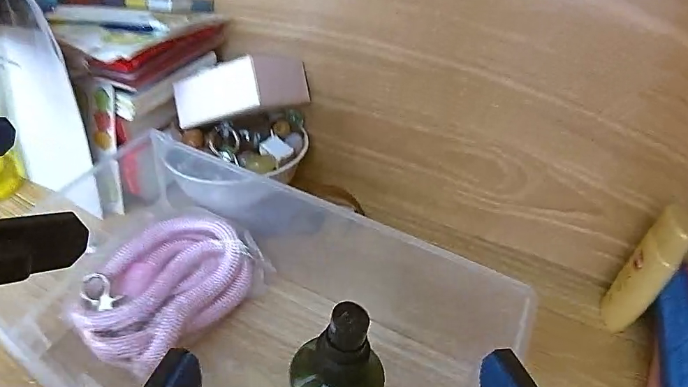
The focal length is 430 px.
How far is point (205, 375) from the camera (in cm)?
22.8
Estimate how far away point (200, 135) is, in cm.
28.7
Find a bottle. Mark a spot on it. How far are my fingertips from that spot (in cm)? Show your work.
Where the fingertips would meet: pixel (342, 364), depth ≈ 12.9 cm
Bottle: pixel (337, 381), depth ≈ 16.4 cm
Ahead = object depth − fingertip depth = 16.4 − 12.9 = 3.5 cm
Right of the fingertips ≈ -0.2 cm
Down from the fingertips ≈ 1.6 cm
Total distance = √(ahead² + right² + down²) = √(3.5² + (-0.2)² + 1.6²) = 3.9 cm
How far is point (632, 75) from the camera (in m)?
0.214
